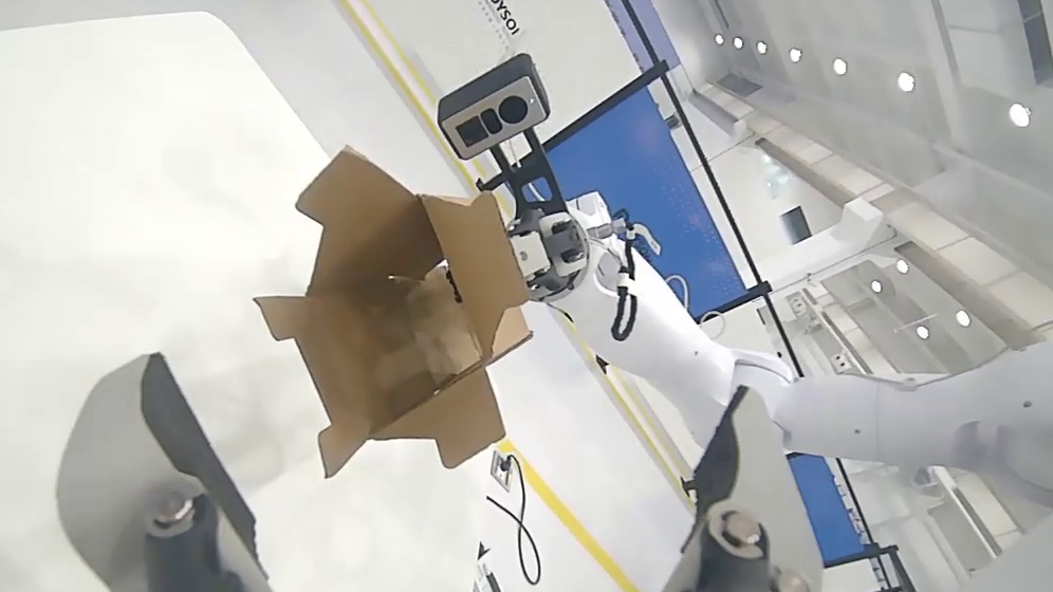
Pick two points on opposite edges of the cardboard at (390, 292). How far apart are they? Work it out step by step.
Actual size ≈ 14.0 cm
Edge pixels: (341, 151), (450, 466)
Apparent size = sqrt((450 - 341)^2 + (466 - 151)^2) = 333 px
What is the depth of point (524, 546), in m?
1.828
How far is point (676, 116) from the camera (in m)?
2.748
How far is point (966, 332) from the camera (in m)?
4.508
